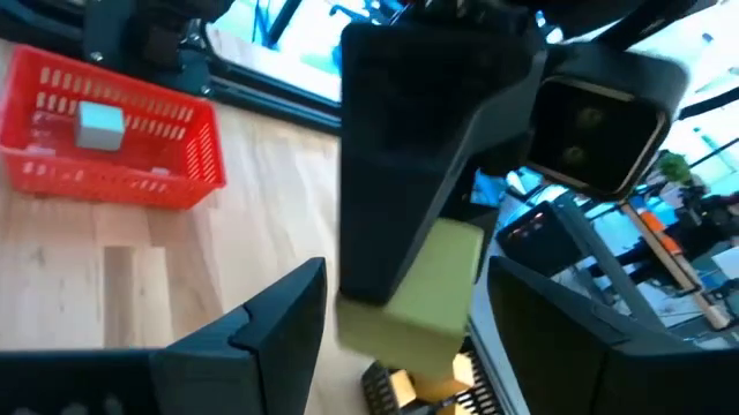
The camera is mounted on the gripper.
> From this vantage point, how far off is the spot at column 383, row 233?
10.3 centimetres
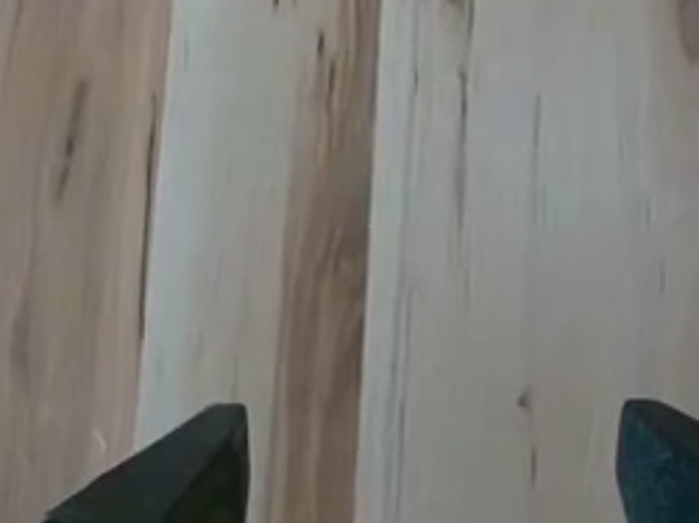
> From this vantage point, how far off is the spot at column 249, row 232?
18.0 centimetres
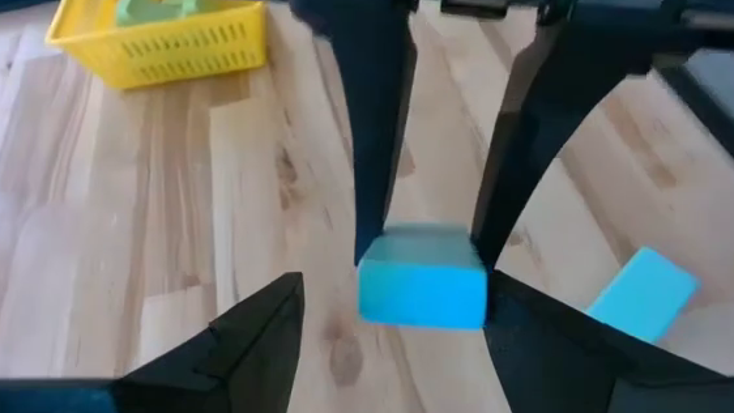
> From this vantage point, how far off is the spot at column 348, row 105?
11.1 centimetres
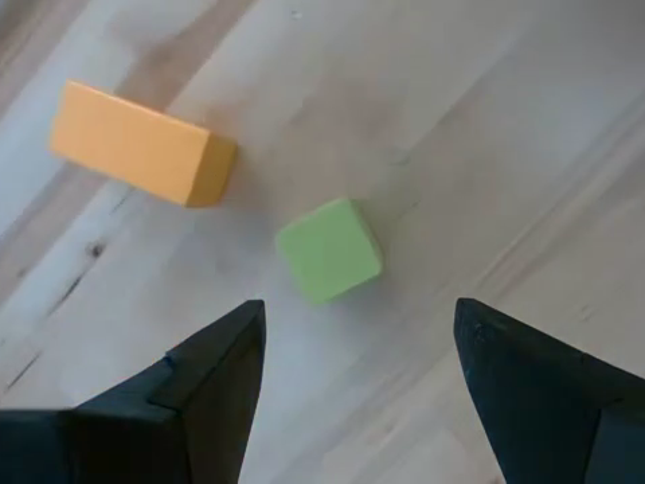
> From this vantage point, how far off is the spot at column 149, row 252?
19.7 centimetres
